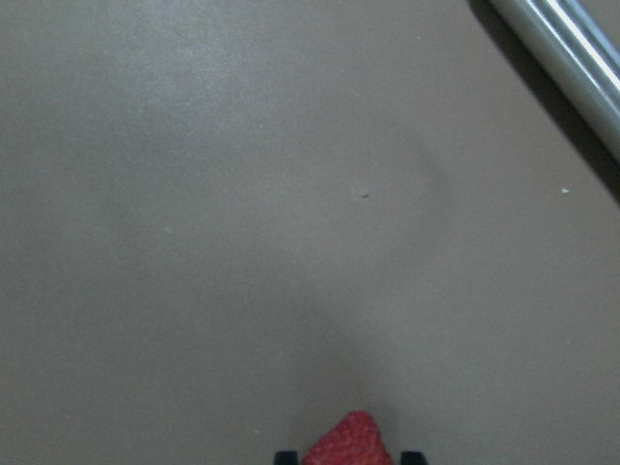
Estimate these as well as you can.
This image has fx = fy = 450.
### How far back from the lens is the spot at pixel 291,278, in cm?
16.4 cm.

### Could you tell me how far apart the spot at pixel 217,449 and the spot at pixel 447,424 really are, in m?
0.082 m.

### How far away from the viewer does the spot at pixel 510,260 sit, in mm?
175 mm.

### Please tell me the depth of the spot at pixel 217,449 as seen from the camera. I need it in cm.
15.3 cm.

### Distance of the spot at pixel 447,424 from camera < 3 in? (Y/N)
N.

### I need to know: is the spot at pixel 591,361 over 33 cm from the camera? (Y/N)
N.

